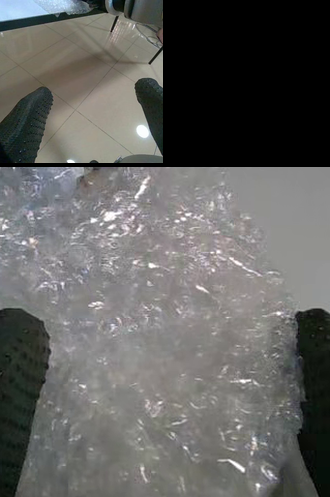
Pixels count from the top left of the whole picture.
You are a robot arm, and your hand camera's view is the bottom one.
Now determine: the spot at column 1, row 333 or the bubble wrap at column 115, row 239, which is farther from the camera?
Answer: bubble wrap at column 115, row 239
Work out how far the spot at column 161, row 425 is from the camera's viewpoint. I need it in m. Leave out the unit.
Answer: 0.088
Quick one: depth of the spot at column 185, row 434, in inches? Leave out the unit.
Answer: 3.4
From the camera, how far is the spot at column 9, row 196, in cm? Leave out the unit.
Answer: 11.4
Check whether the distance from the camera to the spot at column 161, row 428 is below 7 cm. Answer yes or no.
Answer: No
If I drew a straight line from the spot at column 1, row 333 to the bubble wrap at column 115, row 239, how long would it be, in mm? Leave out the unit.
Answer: 43
